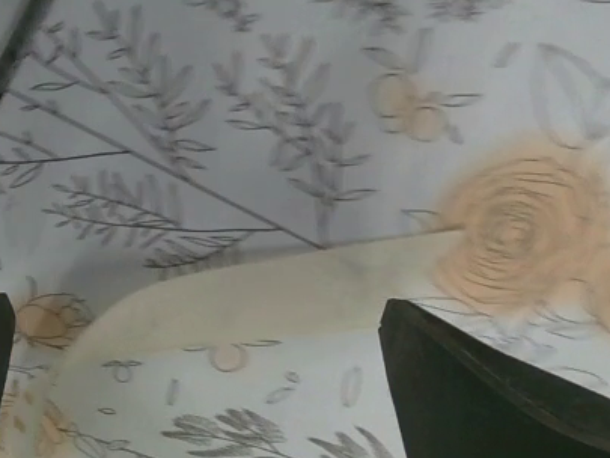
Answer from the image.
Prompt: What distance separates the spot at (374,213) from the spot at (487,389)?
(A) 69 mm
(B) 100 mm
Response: A

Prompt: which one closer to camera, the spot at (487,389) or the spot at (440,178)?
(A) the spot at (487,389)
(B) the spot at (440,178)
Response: A

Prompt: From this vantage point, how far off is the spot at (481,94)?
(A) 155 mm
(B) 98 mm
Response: A

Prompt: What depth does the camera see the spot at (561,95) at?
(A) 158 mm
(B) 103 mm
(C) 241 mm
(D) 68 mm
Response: A

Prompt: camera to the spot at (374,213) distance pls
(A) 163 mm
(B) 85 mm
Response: A

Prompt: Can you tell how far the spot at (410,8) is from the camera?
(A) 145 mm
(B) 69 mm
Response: A

